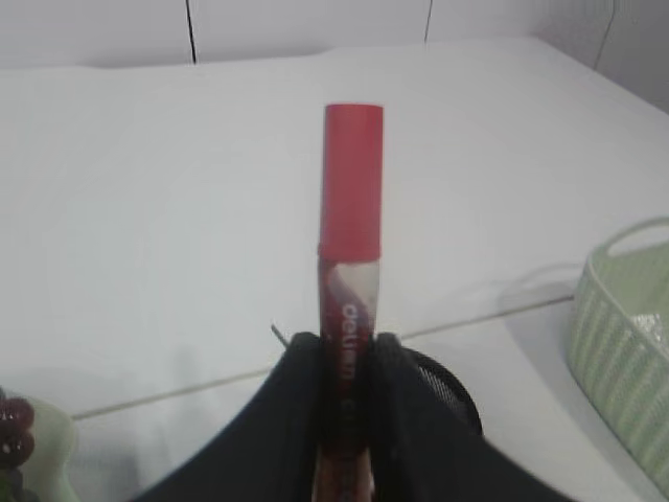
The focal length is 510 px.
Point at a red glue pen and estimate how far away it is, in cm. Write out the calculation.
Location: (349, 248)
Endpoints: (320, 302), (376, 303)
Size in the image = √((376 − 320)² + (303 − 302)²) = 56 px
Actual size ≈ 1.2 cm
Distance = focal length × actual size / size in the image = 510 × 1.2 / 56 = 10.9 cm
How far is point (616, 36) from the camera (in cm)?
106.6
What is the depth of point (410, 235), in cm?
50.9
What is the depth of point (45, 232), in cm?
48.3
